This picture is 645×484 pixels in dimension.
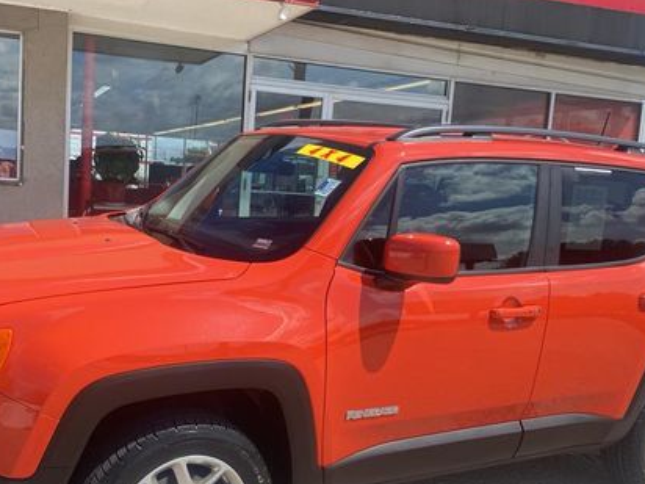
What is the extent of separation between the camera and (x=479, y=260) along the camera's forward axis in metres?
3.25

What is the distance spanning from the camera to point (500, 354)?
10.5 ft

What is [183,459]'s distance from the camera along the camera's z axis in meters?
2.58

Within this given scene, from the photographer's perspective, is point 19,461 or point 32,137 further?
point 32,137

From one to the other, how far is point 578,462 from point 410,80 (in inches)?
239

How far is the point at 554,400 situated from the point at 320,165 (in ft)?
4.79

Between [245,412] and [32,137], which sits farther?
[32,137]

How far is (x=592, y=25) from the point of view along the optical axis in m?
9.91

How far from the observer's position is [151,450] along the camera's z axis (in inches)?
98.7

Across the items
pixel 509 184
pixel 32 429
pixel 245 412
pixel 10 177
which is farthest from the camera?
pixel 10 177

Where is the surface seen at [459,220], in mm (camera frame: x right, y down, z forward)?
(564, -89, 3238)

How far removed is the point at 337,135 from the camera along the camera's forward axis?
3.47 m

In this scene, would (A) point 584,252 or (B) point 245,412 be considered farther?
(A) point 584,252

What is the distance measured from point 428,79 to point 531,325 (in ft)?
22.4

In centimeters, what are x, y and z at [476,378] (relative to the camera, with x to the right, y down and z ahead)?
(63, 55, 317)

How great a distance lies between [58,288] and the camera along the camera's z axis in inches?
98.1

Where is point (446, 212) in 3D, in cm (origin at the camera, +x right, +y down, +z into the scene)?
(51, -12, 322)

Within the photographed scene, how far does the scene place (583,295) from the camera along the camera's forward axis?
3410 mm

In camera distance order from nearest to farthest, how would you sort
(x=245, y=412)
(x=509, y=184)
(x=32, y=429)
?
(x=32, y=429)
(x=245, y=412)
(x=509, y=184)

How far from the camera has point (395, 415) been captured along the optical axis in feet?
9.79

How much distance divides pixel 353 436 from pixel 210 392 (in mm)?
572

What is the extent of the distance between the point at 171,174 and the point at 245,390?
6043 mm

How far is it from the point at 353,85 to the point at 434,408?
6.65 m
